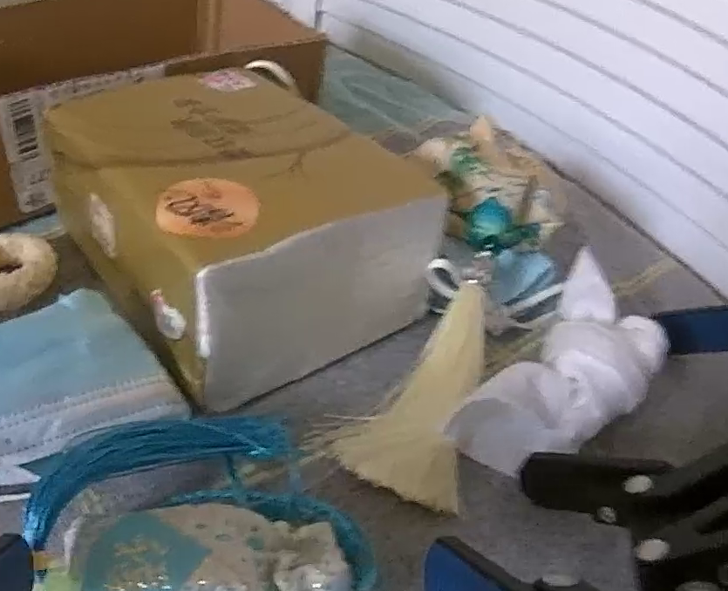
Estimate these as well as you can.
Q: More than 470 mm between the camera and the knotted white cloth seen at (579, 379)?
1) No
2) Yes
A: 1) No
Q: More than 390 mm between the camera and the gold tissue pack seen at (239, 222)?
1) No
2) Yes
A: 1) No
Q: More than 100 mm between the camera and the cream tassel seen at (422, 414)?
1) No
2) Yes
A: 2) Yes
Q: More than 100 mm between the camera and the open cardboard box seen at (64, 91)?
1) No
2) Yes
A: 2) Yes
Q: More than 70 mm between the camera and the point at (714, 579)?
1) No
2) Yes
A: 2) Yes
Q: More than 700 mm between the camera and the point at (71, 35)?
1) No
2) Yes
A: 1) No
